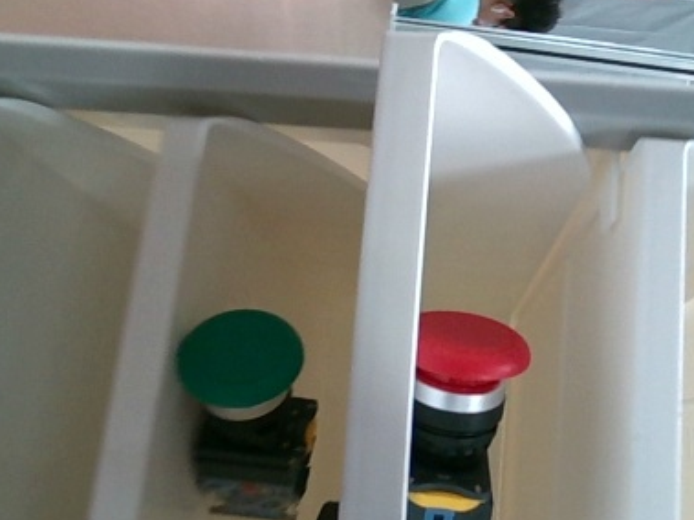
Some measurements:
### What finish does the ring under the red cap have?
Shiny, silvery metallic

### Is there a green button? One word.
Yes

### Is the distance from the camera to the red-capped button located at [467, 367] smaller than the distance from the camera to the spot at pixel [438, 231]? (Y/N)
Y.

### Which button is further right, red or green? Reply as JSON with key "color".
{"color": "red"}

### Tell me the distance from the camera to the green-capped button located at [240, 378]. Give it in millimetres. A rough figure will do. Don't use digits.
Two hundred nineteen millimetres.

